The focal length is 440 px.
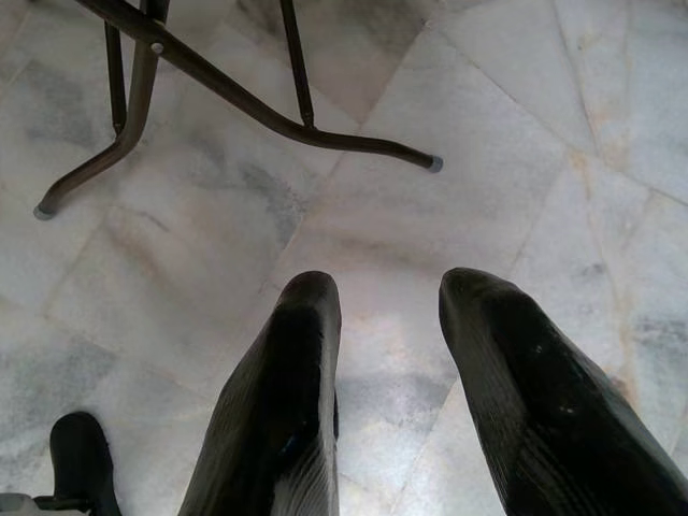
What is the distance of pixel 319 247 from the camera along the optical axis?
690 mm

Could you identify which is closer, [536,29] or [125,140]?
[125,140]

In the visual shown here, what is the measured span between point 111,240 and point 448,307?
2.320ft

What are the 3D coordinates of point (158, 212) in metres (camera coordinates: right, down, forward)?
(-0.302, -0.065, 0.691)

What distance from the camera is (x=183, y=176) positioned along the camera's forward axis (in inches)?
27.74

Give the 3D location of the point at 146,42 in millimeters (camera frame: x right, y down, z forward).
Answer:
(-169, -179, 362)

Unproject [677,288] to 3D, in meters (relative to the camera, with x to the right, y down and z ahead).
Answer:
(0.553, 0.060, 0.708)

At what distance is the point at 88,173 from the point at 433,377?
57.4 cm

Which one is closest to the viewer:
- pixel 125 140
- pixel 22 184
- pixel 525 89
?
pixel 125 140

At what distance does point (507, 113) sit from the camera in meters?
0.763

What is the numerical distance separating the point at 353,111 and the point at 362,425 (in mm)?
513

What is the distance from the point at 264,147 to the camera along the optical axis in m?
0.720

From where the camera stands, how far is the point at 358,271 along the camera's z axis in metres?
0.685

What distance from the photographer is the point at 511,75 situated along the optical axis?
78.3 centimetres

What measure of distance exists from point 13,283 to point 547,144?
2.985 ft

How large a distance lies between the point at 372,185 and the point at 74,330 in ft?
1.696

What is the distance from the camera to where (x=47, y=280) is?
2.174ft

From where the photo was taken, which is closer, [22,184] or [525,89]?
[22,184]

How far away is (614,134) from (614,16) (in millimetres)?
258

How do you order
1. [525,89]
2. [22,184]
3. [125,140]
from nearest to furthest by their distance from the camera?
[125,140] → [22,184] → [525,89]

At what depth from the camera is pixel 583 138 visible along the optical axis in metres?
0.762

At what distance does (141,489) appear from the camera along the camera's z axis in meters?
0.606

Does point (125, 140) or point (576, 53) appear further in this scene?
point (576, 53)
